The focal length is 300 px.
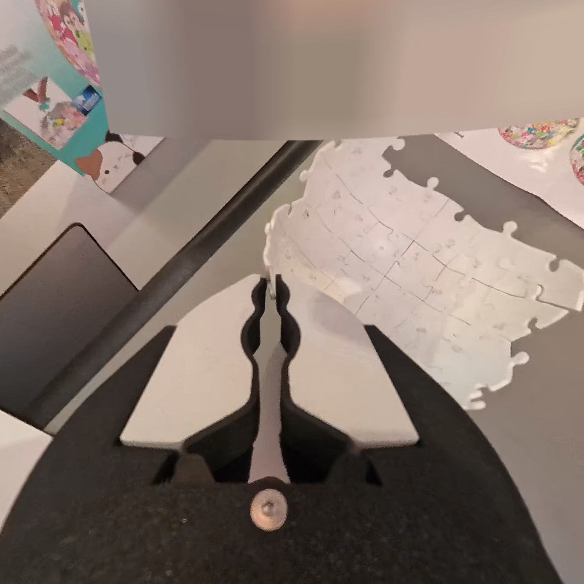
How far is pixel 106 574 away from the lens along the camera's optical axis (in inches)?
1.57

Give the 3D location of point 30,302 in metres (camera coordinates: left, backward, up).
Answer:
(0.221, -0.241, -0.009)

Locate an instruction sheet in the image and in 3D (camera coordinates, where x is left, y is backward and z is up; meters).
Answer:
(557, 161), at (-0.169, -0.207, 0.083)

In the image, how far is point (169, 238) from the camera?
9.29 inches

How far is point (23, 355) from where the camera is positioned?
9.12 inches

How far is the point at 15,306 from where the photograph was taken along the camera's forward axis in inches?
9.53

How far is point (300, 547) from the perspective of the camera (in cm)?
4.4

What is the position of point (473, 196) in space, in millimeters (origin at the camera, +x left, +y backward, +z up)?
(-120, -211, 63)

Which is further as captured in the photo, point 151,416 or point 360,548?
point 151,416

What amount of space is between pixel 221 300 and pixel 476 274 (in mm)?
140

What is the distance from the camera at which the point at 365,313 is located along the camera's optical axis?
0.183 meters

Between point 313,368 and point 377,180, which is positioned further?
point 377,180

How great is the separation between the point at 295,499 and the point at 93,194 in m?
0.294

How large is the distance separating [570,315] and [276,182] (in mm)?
207

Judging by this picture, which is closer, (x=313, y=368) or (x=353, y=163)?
(x=313, y=368)

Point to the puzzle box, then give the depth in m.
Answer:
(11,36), 0.149 m

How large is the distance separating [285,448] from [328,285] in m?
0.107

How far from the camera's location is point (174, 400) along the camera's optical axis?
6.9cm

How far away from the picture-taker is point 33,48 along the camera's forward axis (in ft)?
0.520
